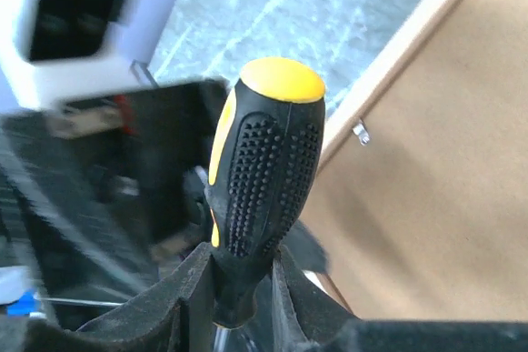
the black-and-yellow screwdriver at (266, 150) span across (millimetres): 27
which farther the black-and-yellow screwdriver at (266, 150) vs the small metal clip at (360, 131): small metal clip
